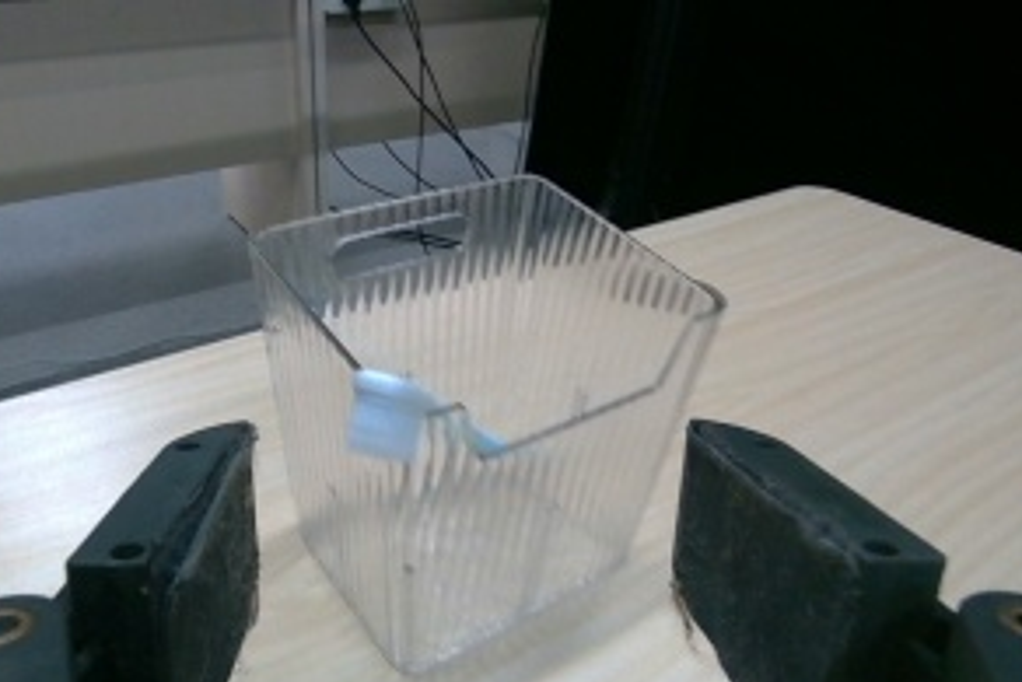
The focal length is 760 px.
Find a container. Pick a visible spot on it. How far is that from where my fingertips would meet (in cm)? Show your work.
Where the fingertips would meet: pixel (474, 470), depth ≈ 11.4 cm
Container: pixel (488, 337), depth ≈ 28.9 cm
Ahead = object depth - fingertip depth = 28.9 - 11.4 = 17.5 cm
Right of the fingertips ≈ 2.0 cm
Down from the fingertips ≈ -3.9 cm
Straight-line distance = √(ahead² + right² + down²) = √(17.5² + 2.0² + (-3.9)²) = 18.0 cm
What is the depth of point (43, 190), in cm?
133.0
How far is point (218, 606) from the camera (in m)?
0.086
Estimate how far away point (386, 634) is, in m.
0.230
